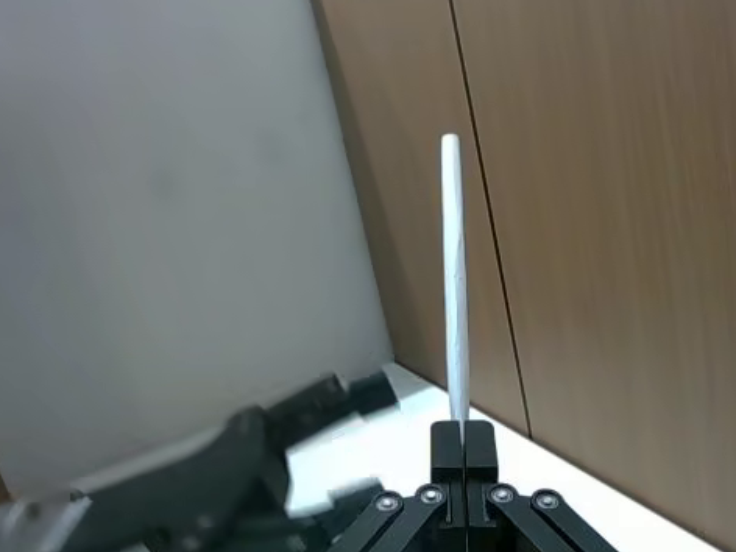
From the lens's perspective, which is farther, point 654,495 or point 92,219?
point 92,219

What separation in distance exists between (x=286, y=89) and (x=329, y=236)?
8.17 inches

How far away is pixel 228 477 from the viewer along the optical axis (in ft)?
0.966

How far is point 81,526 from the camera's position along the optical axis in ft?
0.944

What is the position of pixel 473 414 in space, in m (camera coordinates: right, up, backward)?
(0.128, -0.167, -0.729)

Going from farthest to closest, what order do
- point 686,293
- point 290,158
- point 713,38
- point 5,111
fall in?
point 290,158, point 5,111, point 686,293, point 713,38

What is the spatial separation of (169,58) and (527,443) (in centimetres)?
62.9

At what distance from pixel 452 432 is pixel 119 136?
74.1 centimetres

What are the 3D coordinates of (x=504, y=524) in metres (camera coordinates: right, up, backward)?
(0.032, -0.059, -0.139)

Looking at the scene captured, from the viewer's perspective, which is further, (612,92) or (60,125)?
(60,125)

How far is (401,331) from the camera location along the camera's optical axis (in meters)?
0.898

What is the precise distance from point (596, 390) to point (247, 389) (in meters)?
0.549

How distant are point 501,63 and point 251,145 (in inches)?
17.10

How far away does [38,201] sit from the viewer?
77.7 cm

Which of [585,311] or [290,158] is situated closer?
[585,311]

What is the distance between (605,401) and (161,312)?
0.591 m

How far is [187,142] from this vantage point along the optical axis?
817mm

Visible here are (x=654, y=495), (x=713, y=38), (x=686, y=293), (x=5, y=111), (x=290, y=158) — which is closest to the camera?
(x=713, y=38)

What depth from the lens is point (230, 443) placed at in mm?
318

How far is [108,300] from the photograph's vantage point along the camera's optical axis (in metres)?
0.819

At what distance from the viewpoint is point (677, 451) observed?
0.427 meters

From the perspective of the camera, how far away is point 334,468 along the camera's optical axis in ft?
2.268

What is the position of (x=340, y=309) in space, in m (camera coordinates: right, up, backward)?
(-0.039, -0.051, -0.925)
